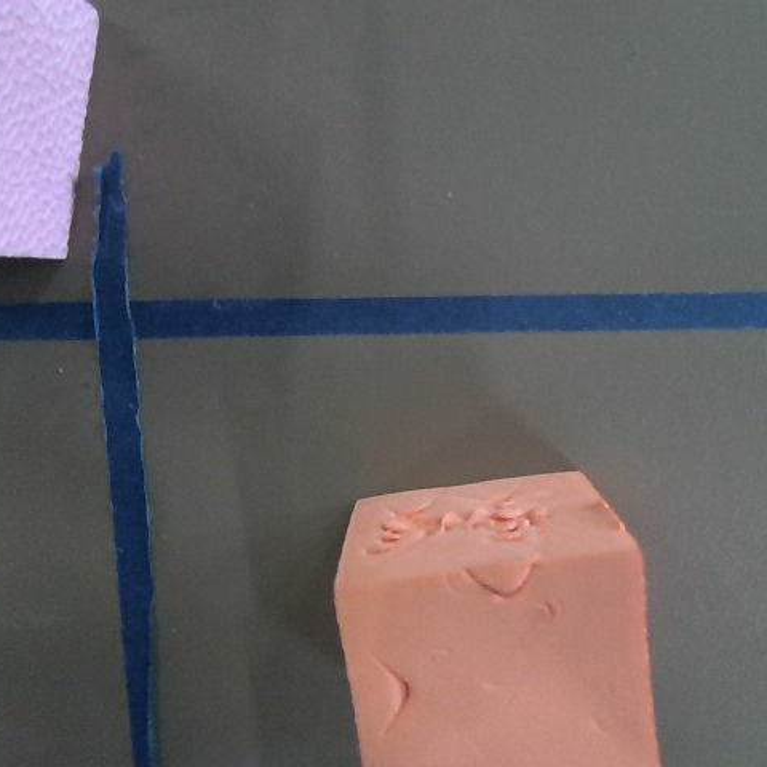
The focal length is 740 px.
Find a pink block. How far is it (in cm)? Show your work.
Pixel: (489, 598)
Edge pixels: (342, 640), (645, 616)
Apparent size = sqrt((645 - 342)**2 + (640 - 616)**2) = 304 px
Actual size ~ 5.9 cm
Depth = focal length * actual size / apparent size = 740 * 5.9 / 304 = 14.4 cm
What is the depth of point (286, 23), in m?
0.181
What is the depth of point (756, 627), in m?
0.211
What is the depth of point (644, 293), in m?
0.196
